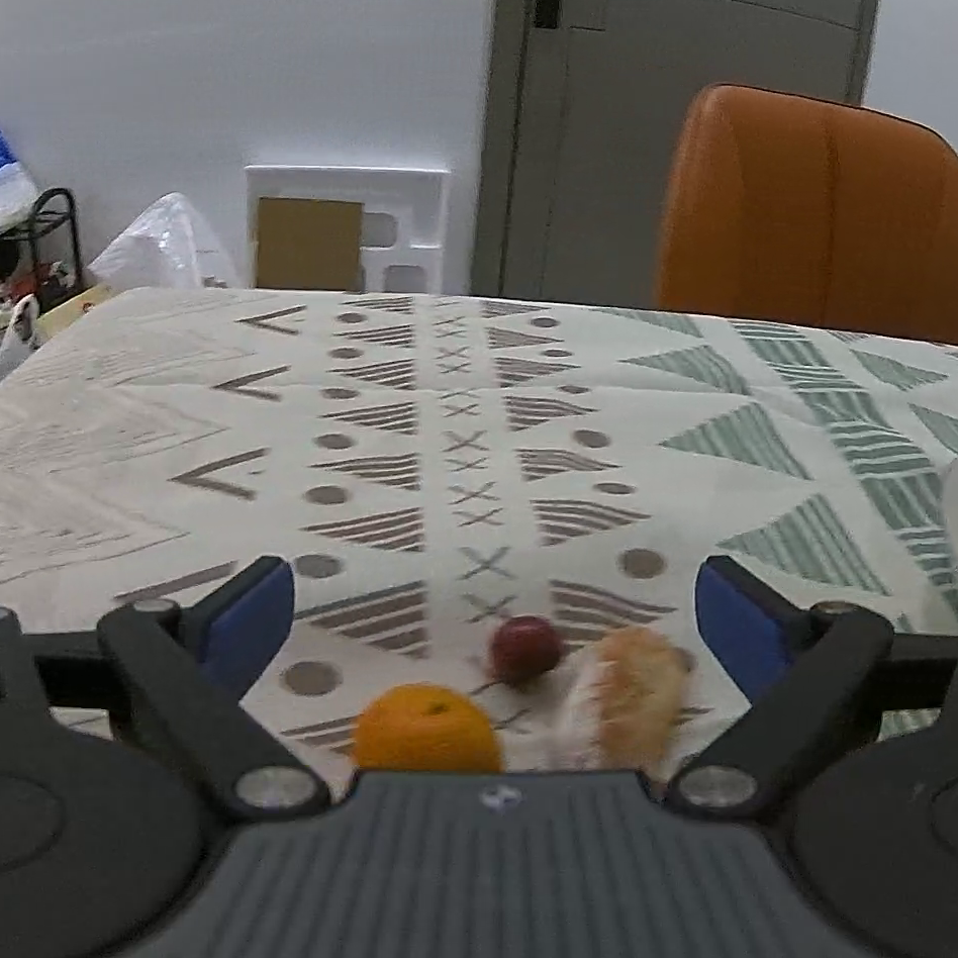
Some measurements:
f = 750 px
Is the red fruit @ <524, 647> narrow enough for a 0.49 inches grip? Answer yes or no.
=> no
Where the red fruit @ <524, 647> currently is, that's where the orange @ <412, 729> should go; what's the move in the camera's left/right, up/down and forward/back directions? Report lengths in inches. Use signs: + is right and up and forward.
=> 1.2, 0.2, 2.0
